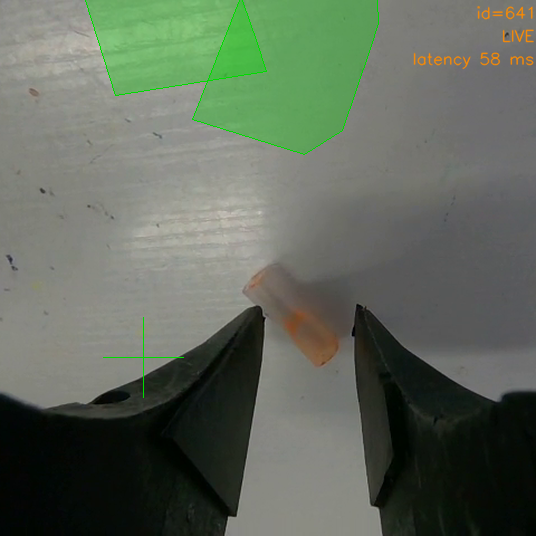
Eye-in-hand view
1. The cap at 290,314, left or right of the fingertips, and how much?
Left 6mm.
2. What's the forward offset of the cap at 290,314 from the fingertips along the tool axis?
7mm.
